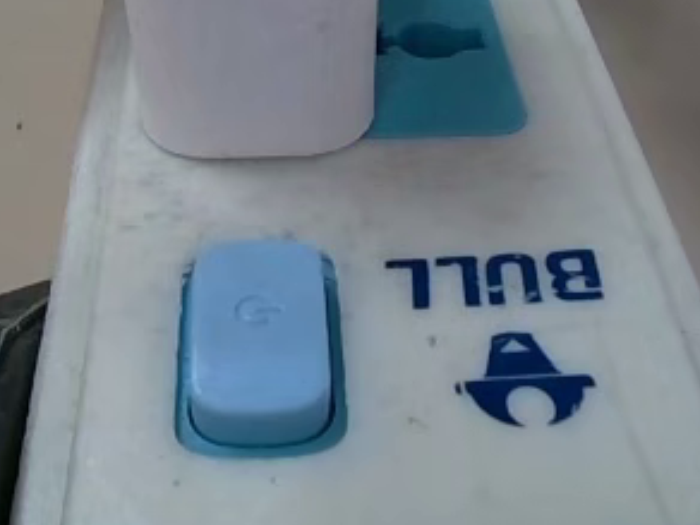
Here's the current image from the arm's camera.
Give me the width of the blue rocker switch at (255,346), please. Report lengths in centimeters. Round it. That'd be about 1 cm.
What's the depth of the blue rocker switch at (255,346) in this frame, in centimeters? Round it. Looks like 7 cm.
